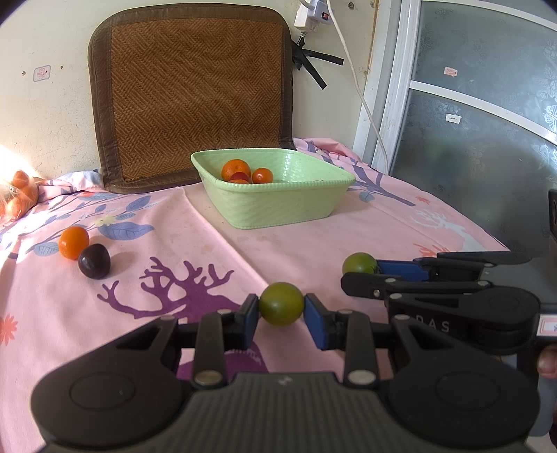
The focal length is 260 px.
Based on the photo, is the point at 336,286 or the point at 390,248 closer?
the point at 336,286

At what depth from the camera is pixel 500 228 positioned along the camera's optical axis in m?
0.44

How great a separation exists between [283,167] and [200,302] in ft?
0.94

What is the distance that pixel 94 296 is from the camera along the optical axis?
15.6cm

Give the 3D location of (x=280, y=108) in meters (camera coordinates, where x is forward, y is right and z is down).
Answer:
(0.489, -0.009, -0.270)

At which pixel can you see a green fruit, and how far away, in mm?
(281, 304), 143 mm

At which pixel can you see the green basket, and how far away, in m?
[279, 206], 0.260 m

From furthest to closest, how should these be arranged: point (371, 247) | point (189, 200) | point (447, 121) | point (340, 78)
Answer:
point (340, 78)
point (447, 121)
point (189, 200)
point (371, 247)

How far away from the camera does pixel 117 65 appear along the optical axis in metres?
0.28

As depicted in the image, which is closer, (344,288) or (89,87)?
(344,288)

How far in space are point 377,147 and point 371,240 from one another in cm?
48.2

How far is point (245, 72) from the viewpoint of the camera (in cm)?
41.1

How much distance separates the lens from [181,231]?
0.25 metres

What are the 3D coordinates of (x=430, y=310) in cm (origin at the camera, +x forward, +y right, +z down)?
(11.0, 7.2, 3.5)

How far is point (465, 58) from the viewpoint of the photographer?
37.4 centimetres

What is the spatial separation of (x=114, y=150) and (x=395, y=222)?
1.514 ft

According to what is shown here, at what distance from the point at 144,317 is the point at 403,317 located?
15.6 cm

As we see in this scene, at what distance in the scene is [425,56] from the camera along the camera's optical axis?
0.45m

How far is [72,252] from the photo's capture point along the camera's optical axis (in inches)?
6.86
